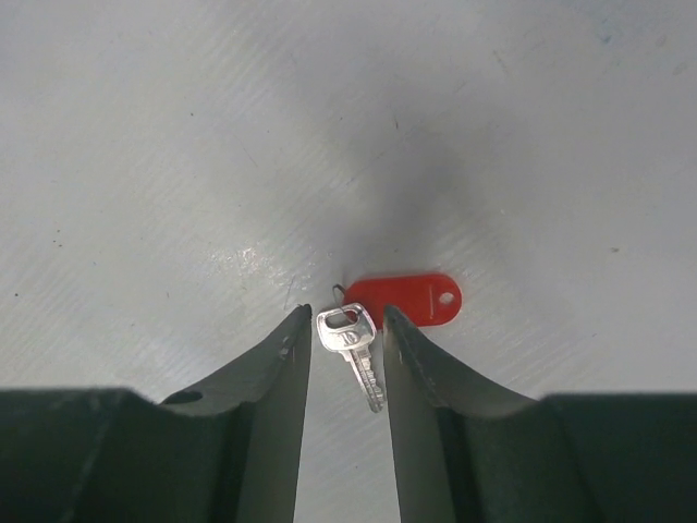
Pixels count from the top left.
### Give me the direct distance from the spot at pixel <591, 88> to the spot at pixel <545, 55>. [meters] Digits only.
0.021

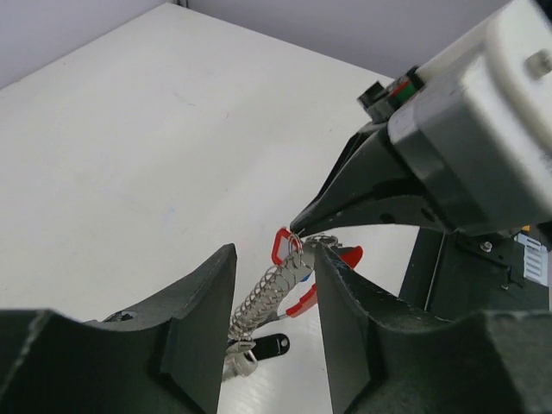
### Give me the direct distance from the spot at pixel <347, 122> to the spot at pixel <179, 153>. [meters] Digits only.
0.285

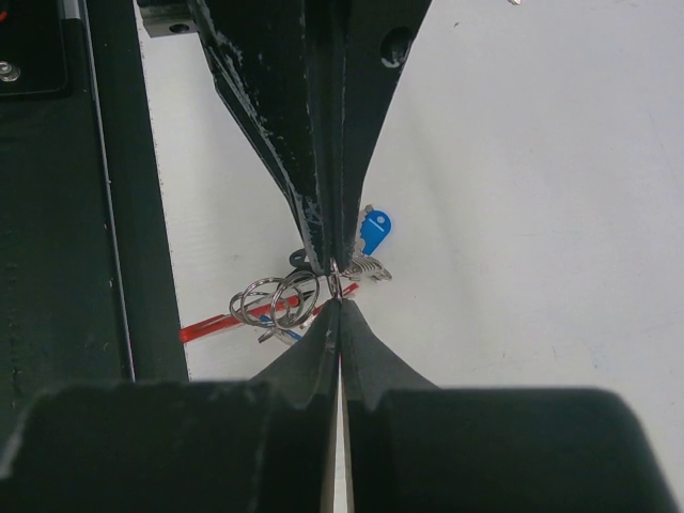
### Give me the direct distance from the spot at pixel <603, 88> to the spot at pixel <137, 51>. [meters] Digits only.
0.410

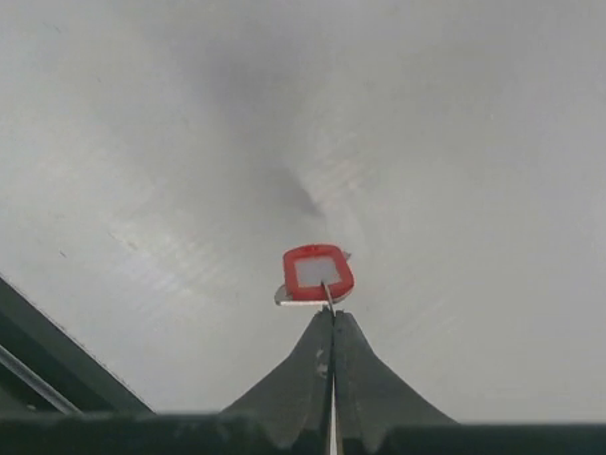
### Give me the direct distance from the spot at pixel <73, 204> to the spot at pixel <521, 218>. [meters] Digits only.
0.200

